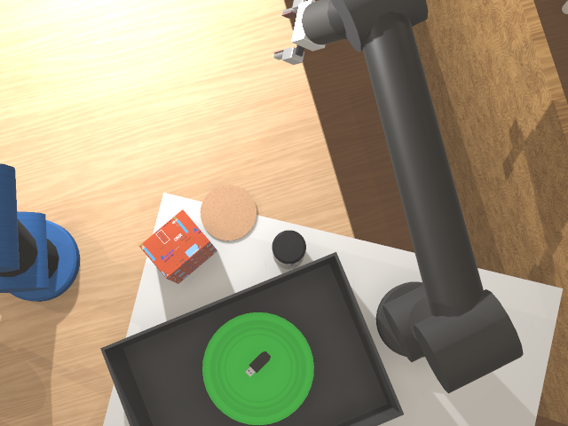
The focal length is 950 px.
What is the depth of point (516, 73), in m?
1.63
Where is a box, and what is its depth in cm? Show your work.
Pixel: (178, 248)
Edge pixels: (156, 266), (199, 230)
Apparent span = sqrt((199 - 156)^2 + (266 - 230)^2) = 56 px
Real span ≈ 8.5 cm
Distance from the camera = focal length * real span / apparent span = 950 * 8.5 / 56 = 144.2 cm
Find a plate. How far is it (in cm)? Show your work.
Pixel: (265, 385)
Edge pixels: (202, 368), (313, 368)
Apparent span = 313 - 202 = 111 px
Real span ≈ 18.1 cm
Distance from the camera = focal length * real span / apparent span = 950 * 18.1 / 111 = 154.9 cm
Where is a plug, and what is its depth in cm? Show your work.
Pixel: (258, 363)
Edge pixels: (247, 373), (267, 353)
Apparent span = sqrt((267 - 247)^2 + (373 - 353)^2) = 28 px
Real span ≈ 4.7 cm
Distance from the camera = focal length * real span / apparent span = 950 * 4.7 / 28 = 159.5 cm
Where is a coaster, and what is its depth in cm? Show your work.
Pixel: (228, 212)
Edge pixels: (201, 212), (256, 212)
Apparent span = 256 - 201 = 55 px
Real span ≈ 9.3 cm
Distance from the camera = focal length * real span / apparent span = 950 * 9.3 / 55 = 160.6 cm
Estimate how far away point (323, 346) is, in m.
1.58
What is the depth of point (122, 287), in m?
1.60
